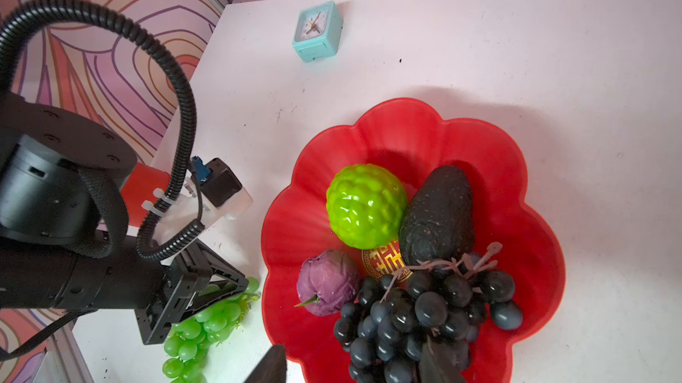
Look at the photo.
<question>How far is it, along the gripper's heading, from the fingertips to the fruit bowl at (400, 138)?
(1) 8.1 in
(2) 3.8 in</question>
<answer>1</answer>
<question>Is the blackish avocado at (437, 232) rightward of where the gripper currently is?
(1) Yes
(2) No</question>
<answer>1</answer>
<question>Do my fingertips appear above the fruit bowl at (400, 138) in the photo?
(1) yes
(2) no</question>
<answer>2</answer>
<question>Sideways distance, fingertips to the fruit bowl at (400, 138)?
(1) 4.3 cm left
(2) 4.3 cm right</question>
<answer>2</answer>
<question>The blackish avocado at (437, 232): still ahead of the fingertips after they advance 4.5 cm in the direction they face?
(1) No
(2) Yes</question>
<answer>2</answer>
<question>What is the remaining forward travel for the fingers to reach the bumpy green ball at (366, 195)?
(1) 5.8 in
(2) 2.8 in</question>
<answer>1</answer>
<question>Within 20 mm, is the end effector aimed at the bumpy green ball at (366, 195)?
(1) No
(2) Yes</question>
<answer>2</answer>
